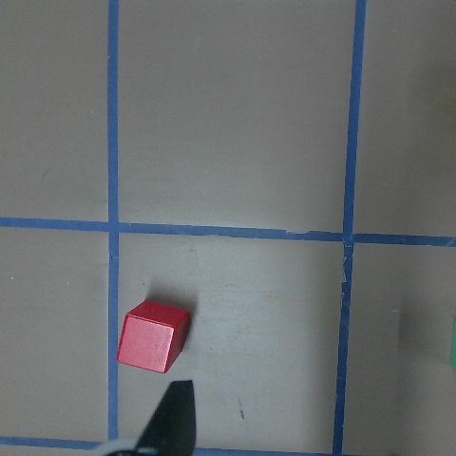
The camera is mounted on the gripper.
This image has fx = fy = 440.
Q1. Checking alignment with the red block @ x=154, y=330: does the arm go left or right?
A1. left

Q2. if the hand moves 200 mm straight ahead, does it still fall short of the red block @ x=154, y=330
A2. yep

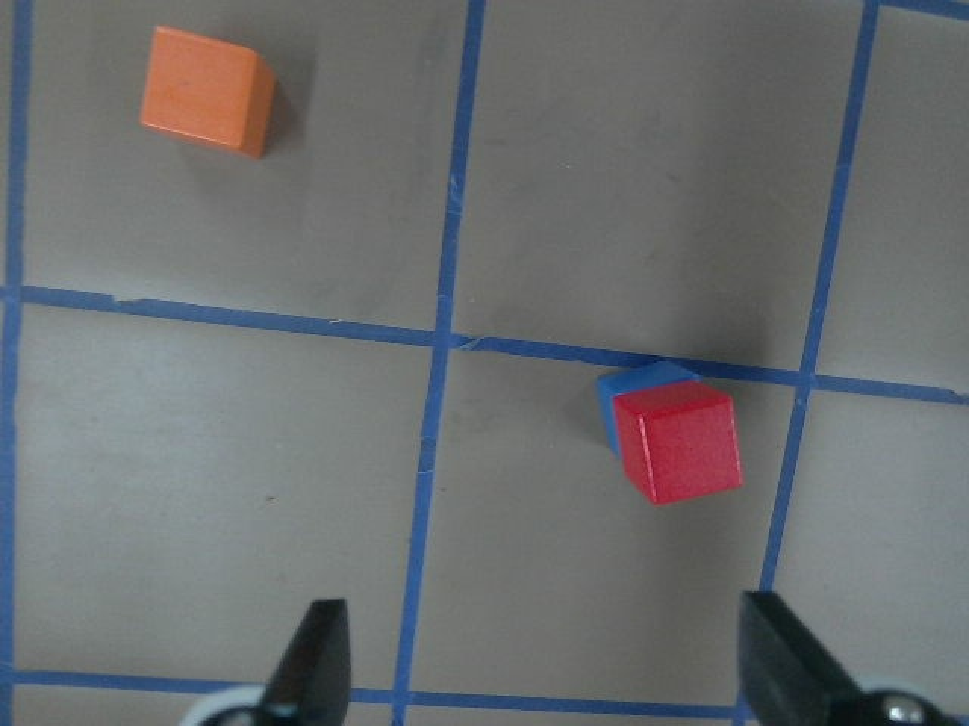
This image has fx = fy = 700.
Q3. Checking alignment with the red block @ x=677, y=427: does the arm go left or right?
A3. right

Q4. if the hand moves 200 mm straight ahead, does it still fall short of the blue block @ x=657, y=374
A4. yep

